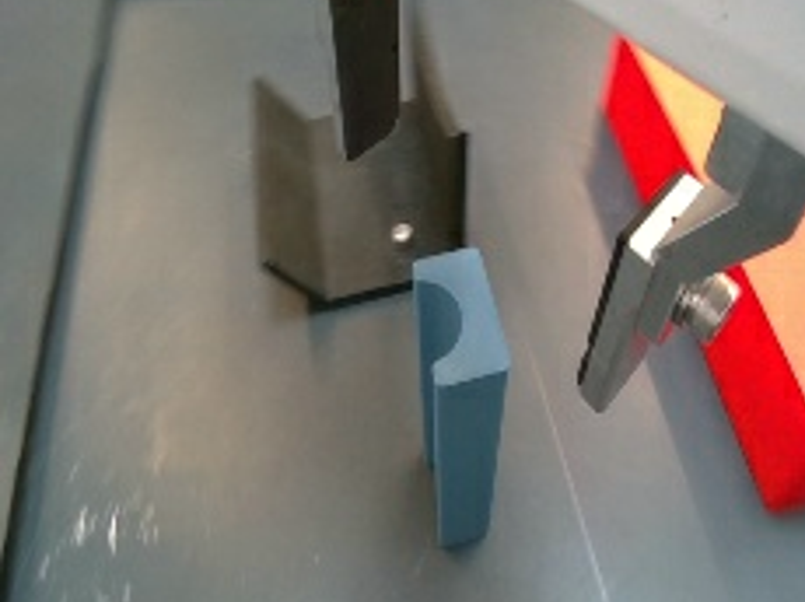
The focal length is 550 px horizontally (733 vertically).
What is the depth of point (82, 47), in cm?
38.9
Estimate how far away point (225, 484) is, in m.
0.255
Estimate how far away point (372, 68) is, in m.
0.134
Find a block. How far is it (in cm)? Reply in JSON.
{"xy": [463, 358], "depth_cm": 16.5}
